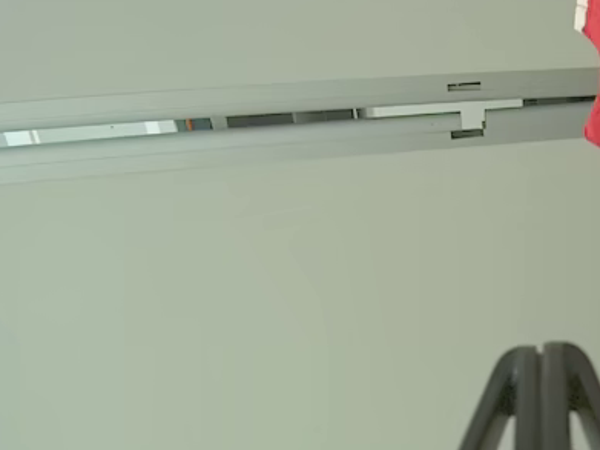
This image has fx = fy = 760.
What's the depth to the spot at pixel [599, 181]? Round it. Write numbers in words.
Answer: sixty-two centimetres
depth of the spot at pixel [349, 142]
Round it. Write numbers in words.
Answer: sixty-five centimetres
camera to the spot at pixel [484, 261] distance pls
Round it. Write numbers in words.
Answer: sixty-seven centimetres
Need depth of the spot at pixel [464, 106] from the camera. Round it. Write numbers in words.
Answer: sixty-two centimetres
